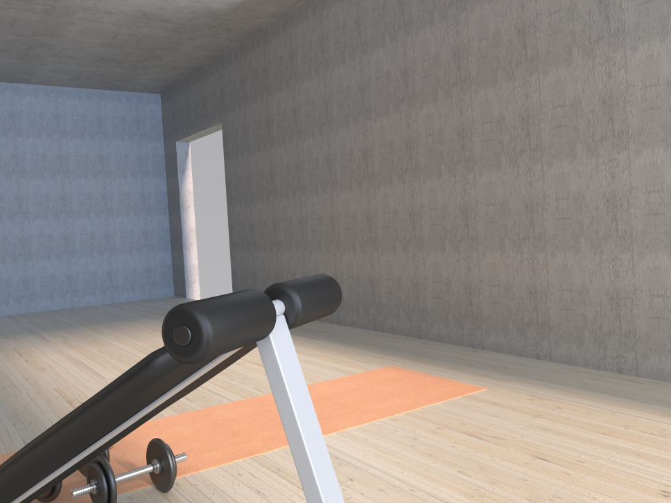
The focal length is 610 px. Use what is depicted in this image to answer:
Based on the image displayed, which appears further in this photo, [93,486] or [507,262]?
[507,262]

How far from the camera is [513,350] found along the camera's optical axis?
3.70 m

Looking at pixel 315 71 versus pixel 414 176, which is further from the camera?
pixel 315 71

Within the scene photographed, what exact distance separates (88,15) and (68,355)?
2904mm

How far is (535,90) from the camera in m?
3.45

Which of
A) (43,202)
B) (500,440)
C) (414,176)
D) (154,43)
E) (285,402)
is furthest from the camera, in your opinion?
(43,202)

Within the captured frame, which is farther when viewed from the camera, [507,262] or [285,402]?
[507,262]

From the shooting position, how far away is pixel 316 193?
5353mm

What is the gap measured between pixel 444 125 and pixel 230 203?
131 inches

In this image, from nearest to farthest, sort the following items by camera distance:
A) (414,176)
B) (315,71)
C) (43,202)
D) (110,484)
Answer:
(110,484) < (414,176) < (315,71) < (43,202)

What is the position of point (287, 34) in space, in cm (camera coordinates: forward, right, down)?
(556, -44, -197)

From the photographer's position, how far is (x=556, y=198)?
339cm

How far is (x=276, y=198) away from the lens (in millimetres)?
5928

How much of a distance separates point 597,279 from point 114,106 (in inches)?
264

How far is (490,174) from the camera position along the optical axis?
12.3ft

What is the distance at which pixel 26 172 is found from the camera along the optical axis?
741cm

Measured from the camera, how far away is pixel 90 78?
24.0ft

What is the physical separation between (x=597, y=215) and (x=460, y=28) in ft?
4.91

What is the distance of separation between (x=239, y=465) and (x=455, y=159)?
2.51 metres

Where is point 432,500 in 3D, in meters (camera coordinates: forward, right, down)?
(1.85, 0.29, 0.75)

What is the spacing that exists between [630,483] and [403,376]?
60.8 inches

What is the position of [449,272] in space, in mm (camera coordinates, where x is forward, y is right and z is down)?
(4100, 759, 141)

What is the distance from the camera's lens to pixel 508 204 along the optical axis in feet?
12.0
